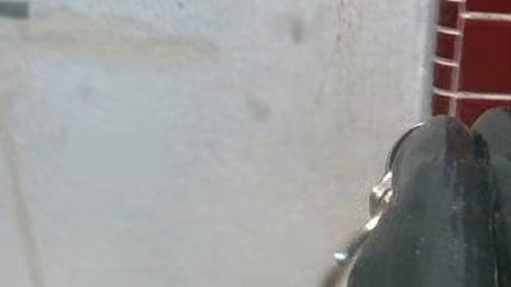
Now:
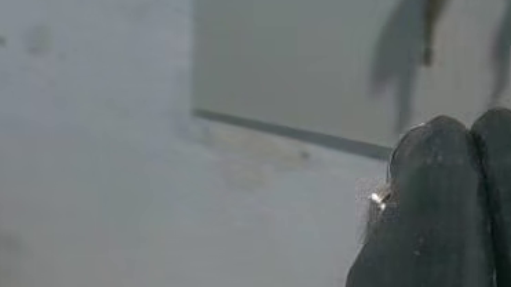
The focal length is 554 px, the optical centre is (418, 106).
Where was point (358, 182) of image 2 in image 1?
out of view
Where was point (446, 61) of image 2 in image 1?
out of view
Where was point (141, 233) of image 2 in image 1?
out of view
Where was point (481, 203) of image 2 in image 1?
on the gripper
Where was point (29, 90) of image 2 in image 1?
out of view
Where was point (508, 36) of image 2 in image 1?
out of view
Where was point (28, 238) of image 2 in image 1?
out of view
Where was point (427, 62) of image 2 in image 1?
out of view
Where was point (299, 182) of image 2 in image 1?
out of view
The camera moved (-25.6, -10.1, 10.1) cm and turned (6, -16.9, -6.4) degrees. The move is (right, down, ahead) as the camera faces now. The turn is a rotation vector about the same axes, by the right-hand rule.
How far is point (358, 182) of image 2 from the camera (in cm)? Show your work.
Match in image 1: out of view, so can't triangulate
Depth ≈ 38.7 cm
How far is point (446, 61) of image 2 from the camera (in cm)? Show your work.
Match in image 1: out of view, so can't triangulate
Depth ≈ 34.4 cm
